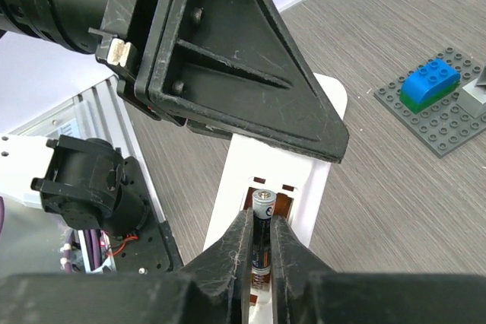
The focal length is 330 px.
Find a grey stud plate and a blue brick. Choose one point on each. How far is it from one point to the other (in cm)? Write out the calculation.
Grey stud plate: at (442, 125), depth ≈ 40.4 cm
Blue brick: at (435, 76), depth ≈ 38.8 cm
Gap across the image ≈ 5.8 cm
Depth gap = 40.4 − 38.8 = 1.6 cm
Straight-line distance = √(gap across the image² + depth gap²) = √(5.8² + 1.6²) = 6.0 cm
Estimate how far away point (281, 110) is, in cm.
13.8
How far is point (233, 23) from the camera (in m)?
0.136
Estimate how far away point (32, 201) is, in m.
0.321
